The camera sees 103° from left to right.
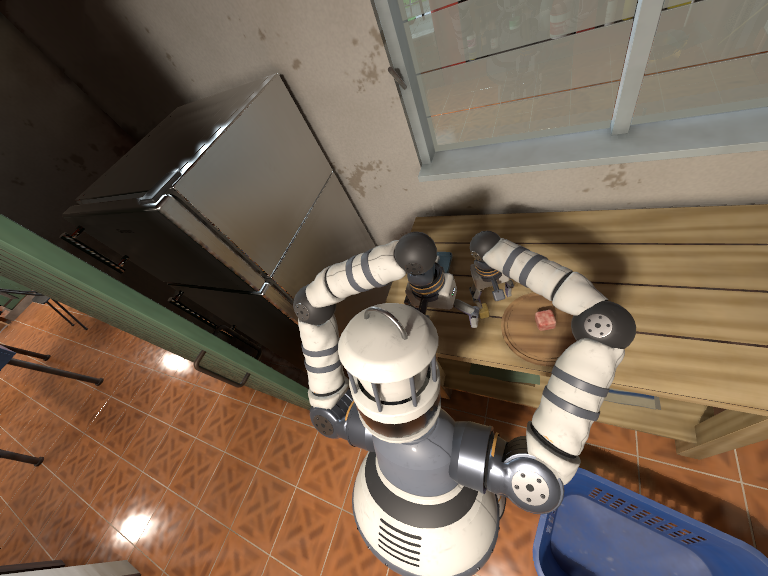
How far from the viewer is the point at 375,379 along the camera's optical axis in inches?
15.61

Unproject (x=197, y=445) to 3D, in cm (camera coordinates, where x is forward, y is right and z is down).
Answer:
(204.1, -123.7, 104.5)

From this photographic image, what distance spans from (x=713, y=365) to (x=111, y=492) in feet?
10.386

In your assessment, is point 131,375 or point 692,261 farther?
point 131,375

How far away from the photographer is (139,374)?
2.660 meters

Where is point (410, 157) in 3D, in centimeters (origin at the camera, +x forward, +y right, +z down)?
(112.2, 9.7, -47.6)

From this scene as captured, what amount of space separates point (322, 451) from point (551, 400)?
1.537 meters

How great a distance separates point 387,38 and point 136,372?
3185 mm

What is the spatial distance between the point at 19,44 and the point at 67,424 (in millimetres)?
2856

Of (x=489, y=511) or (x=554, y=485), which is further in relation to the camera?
(x=489, y=511)

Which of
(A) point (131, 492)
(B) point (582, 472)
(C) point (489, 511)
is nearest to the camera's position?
(C) point (489, 511)

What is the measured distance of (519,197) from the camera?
1.120 meters

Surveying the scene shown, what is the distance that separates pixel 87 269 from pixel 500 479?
0.813 meters

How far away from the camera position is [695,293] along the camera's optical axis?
0.799 meters

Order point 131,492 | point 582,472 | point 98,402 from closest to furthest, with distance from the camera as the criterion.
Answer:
point 582,472 < point 131,492 < point 98,402

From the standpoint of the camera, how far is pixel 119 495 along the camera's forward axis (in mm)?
2038

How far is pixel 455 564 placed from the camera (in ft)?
1.901

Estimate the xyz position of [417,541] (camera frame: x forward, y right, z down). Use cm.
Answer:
(58.9, 6.4, 48.5)

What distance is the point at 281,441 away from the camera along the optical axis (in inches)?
72.69

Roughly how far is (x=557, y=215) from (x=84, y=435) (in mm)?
3625

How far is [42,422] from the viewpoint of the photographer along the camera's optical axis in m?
2.762

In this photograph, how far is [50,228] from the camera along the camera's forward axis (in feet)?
4.275

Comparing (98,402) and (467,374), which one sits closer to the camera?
(467,374)
